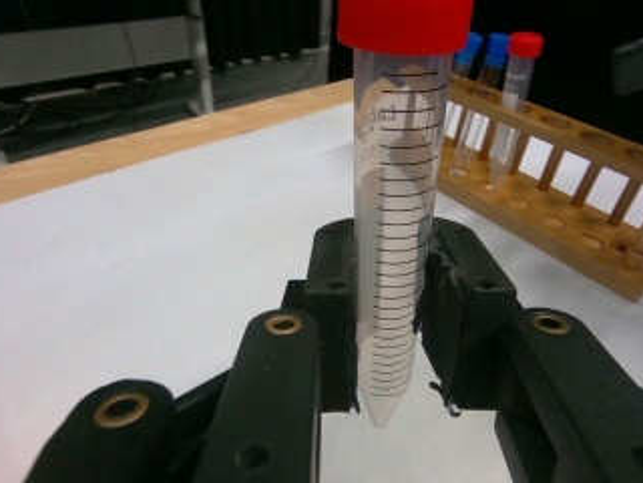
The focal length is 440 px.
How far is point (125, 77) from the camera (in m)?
1.960
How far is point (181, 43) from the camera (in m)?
1.653
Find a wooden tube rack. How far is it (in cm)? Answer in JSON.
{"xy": [619, 254], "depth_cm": 30.8}
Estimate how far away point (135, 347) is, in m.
0.233
